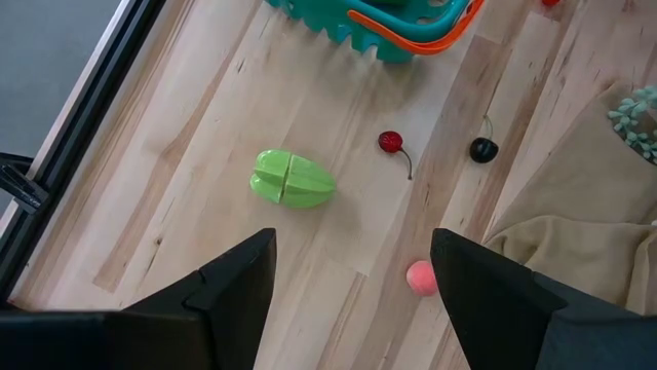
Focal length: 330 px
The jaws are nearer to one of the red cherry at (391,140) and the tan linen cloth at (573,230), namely the red cherry.
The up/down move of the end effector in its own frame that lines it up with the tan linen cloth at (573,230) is 90 millimeters down.
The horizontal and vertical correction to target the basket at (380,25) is 30 millimeters right and 89 millimeters up.
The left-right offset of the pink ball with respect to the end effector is 72 millimeters right.
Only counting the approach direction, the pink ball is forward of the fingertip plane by 159 millimeters.
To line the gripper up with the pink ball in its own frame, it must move 124 millimeters down.
